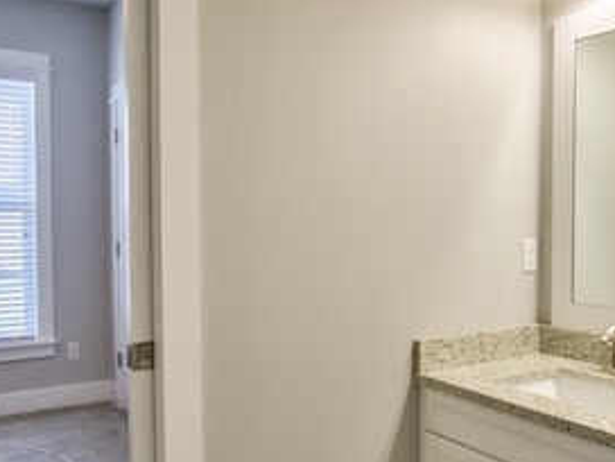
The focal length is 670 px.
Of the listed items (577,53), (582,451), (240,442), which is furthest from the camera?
(577,53)

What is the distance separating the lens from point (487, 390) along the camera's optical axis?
1.81 metres

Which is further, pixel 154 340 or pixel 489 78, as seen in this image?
pixel 489 78

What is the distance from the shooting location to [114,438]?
4.27 metres

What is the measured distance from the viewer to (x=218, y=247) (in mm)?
1790

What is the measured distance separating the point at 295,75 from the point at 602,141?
1054 millimetres

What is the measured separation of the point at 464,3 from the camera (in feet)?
7.02

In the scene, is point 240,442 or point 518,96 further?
point 518,96

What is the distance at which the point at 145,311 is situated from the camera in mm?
1756

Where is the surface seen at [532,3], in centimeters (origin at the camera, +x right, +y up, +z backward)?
(80, 81, -229)

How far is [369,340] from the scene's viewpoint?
200cm

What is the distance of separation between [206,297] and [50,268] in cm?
352

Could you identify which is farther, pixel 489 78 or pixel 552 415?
pixel 489 78

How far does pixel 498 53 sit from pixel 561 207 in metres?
0.57

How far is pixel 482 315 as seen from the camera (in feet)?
7.20

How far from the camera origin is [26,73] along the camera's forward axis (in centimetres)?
490

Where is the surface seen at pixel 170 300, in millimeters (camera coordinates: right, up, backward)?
(-318, -169, -1716)

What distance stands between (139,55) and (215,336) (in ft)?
2.36

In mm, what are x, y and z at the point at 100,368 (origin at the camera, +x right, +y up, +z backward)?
(-1430, -984, -5122)

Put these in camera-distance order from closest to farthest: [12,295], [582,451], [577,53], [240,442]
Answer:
[582,451]
[240,442]
[577,53]
[12,295]

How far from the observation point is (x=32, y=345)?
16.1 ft

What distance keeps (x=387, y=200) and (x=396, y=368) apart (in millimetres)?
519

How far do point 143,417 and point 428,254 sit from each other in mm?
936
